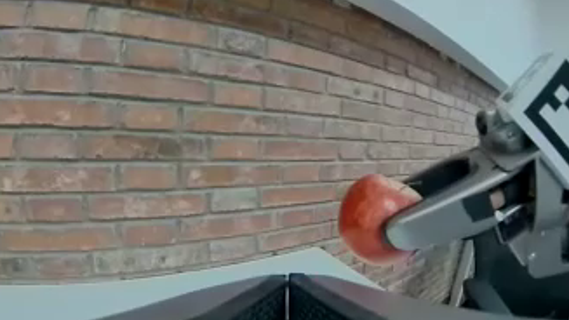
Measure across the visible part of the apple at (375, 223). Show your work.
Actual span ~ 6.7 cm
Opposite edges: (367, 262), (385, 178)
Apparent span = sqrt((385 - 367)**2 + (262 - 178)**2) = 86 px
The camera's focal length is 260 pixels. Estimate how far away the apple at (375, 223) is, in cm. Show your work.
Depth = focal length * actual span / apparent span = 260 * 6.7 / 86 = 20.3 cm
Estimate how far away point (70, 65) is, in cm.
37.5
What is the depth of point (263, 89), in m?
0.582
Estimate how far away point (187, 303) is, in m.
0.087
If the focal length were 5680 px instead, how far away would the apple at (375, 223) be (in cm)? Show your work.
Depth = focal length * actual span / apparent span = 5680 * 6.7 / 86 = 442.5 cm
